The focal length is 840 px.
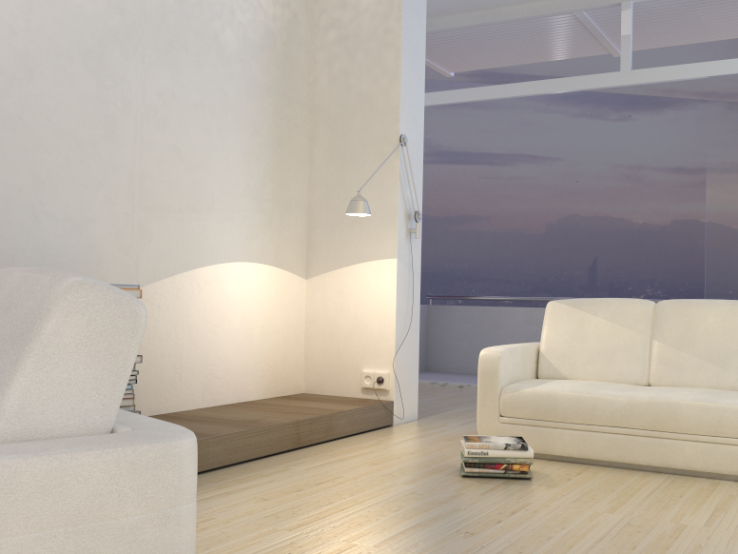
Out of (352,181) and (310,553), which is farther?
(352,181)

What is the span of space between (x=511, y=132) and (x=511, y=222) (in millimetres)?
1312

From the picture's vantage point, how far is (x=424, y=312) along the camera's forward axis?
9.38 meters

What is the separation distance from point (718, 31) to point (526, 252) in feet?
15.6

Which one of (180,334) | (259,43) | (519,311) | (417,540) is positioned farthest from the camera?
(519,311)

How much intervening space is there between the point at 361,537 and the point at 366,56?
143 inches

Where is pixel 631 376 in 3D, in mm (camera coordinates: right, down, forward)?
(1471, 556, 4688)

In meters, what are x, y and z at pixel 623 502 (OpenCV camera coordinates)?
(1.05, 0.93, 3.47)

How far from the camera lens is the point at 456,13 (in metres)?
8.11

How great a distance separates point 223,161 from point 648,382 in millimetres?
2773

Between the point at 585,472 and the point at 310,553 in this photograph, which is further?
the point at 585,472

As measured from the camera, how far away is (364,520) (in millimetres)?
3109

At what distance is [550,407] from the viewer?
4341 mm

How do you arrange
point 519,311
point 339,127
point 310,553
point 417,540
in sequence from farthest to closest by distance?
point 519,311 > point 339,127 > point 417,540 > point 310,553

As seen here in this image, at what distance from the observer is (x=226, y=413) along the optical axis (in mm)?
4710

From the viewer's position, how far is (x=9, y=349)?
141cm

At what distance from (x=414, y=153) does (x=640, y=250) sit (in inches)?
312

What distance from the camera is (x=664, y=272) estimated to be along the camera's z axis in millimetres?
12703

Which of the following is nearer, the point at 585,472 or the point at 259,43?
the point at 585,472

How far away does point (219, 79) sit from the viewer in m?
5.04

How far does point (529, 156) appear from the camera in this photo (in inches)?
487

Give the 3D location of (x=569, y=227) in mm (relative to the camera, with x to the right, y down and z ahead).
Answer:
(2969, -740, 12458)

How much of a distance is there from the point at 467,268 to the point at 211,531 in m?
9.51
